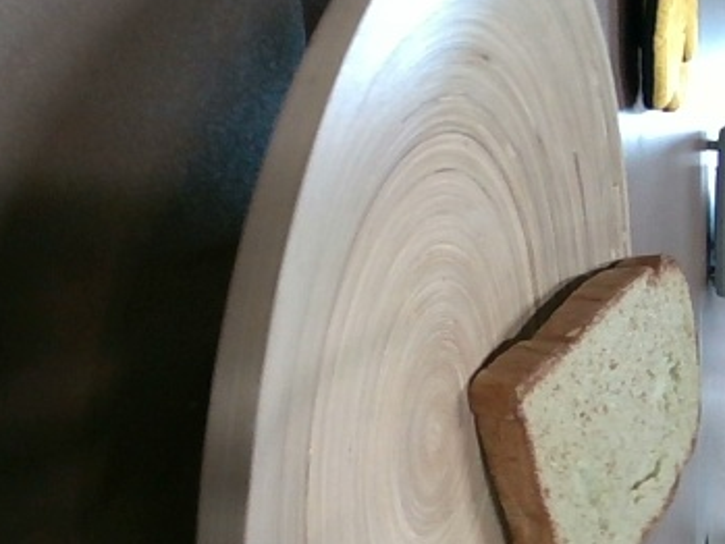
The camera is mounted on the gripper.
which farther the spot at pixel (605, 385) or the spot at pixel (393, 530): The spot at pixel (605, 385)
pixel of the bread: (601, 434)
range to the spot at pixel (651, 171): 69.8 cm
